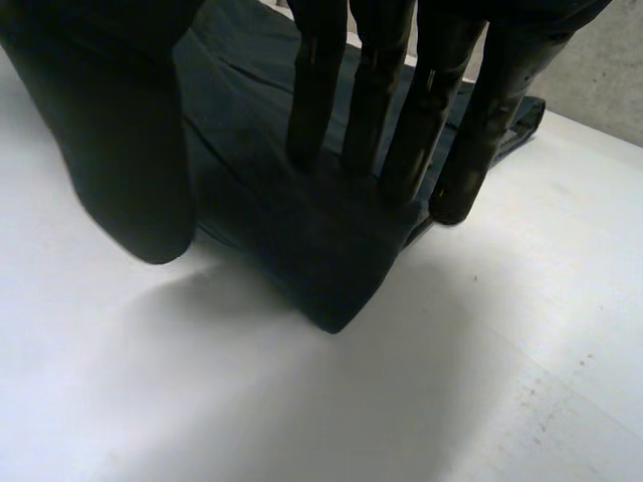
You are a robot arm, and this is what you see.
What is the depth value of the spot at 281,446?
Answer: 10.6 centimeters
What is the depth value of the spot at 265,456?
Answer: 10.3 centimeters
What's the range from the camera to the spot at 470,440?
Answer: 11.5 centimeters
What's the distance from my viewpoint to the spot at 392,342?
Answer: 13.8 centimeters
Tell me how far into the scene the spot at 176,334 sits, measured from the camera.
Answer: 12.7 centimeters
How far does the spot at 283,376 lie from the point of view of this shot?
Answer: 12.2 centimeters
